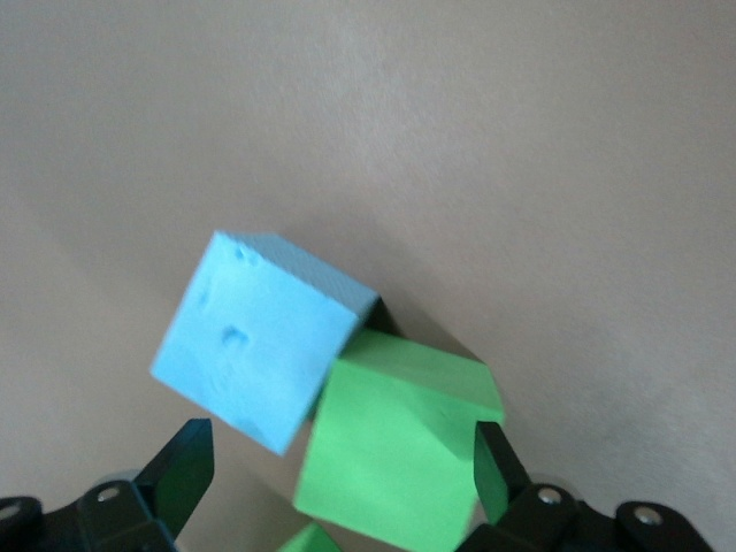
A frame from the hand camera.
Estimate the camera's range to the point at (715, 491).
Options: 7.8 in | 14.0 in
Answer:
7.8 in
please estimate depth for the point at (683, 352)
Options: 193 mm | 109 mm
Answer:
193 mm
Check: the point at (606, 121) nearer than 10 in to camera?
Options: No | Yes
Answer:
Yes
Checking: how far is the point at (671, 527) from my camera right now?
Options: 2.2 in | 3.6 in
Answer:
3.6 in
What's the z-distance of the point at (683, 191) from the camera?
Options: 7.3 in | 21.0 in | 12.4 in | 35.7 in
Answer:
7.3 in
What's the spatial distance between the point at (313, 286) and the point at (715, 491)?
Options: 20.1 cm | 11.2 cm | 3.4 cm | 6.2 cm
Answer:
20.1 cm
